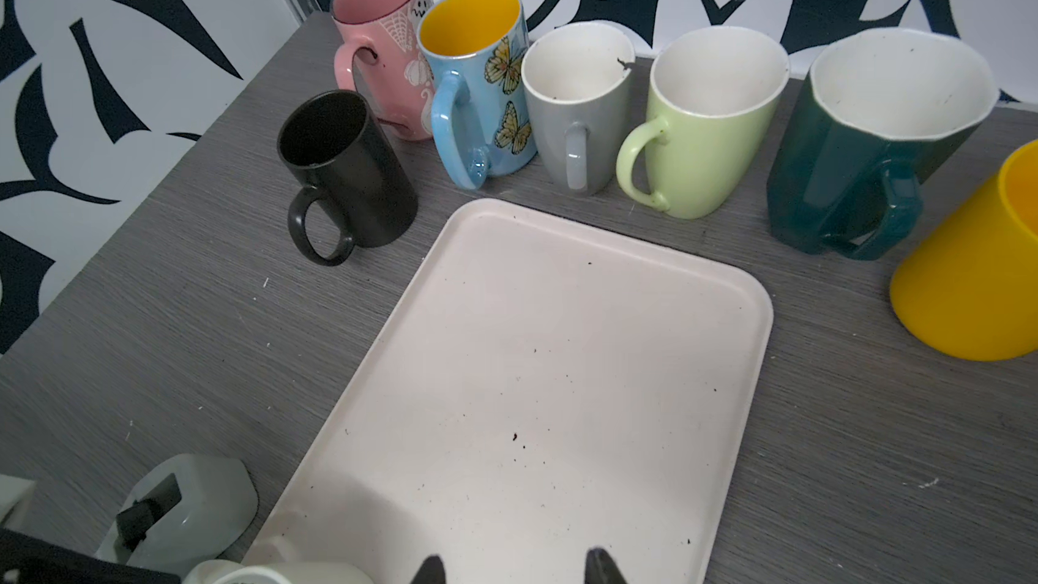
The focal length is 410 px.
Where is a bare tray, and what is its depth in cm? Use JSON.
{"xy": [529, 342], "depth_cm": 32.1}
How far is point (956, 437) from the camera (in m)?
0.245
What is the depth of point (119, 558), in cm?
27.8
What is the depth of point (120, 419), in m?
0.368
